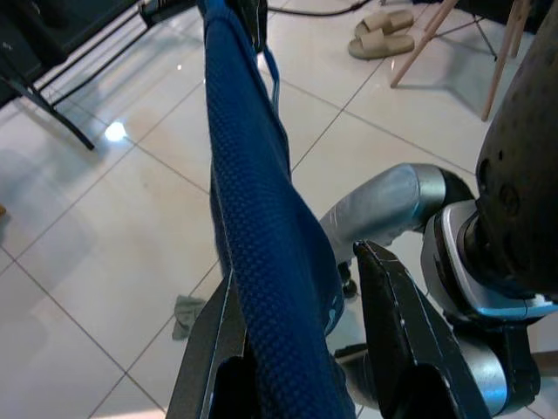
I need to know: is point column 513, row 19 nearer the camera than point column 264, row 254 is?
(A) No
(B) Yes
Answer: (A) No
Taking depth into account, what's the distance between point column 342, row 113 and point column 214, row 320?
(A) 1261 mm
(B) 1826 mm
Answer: (A) 1261 mm
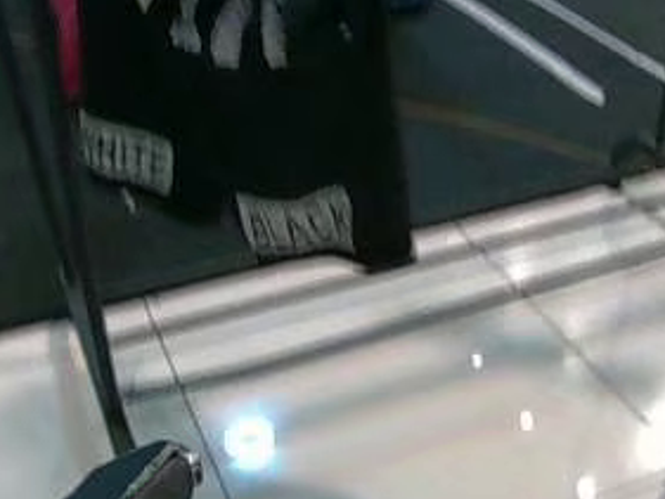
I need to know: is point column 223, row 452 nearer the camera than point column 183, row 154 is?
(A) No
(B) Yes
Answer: (A) No
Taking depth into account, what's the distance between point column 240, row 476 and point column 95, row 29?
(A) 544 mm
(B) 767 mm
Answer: (A) 544 mm
